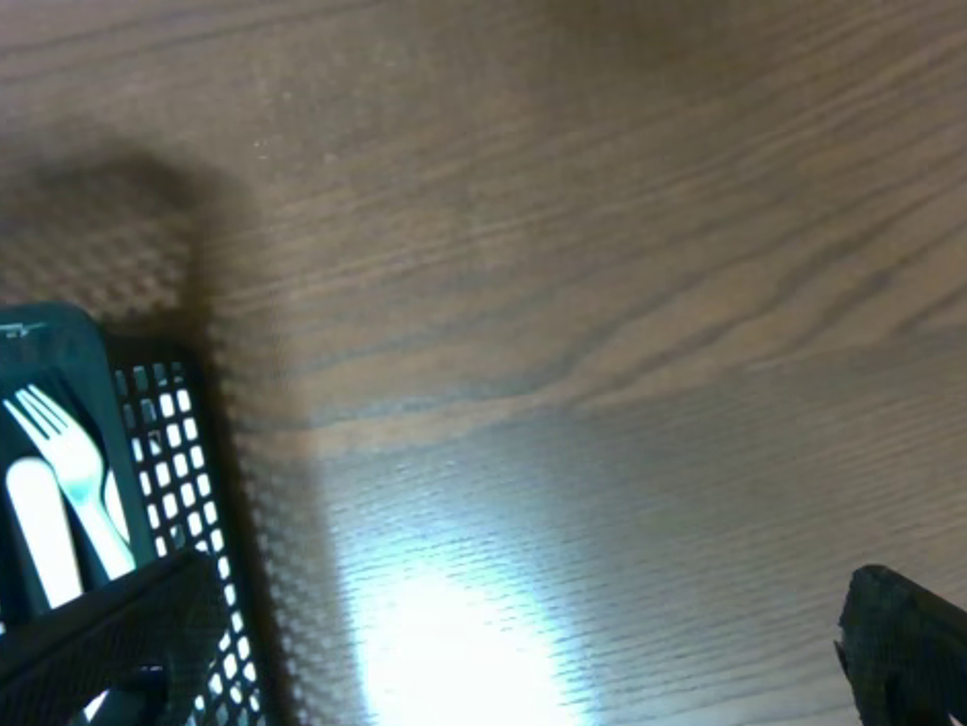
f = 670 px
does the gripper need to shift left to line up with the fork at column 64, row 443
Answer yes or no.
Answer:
Yes.
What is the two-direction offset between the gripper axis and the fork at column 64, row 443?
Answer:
207 mm to the left, 82 mm down.
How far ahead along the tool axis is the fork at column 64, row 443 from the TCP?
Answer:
About 181 mm.
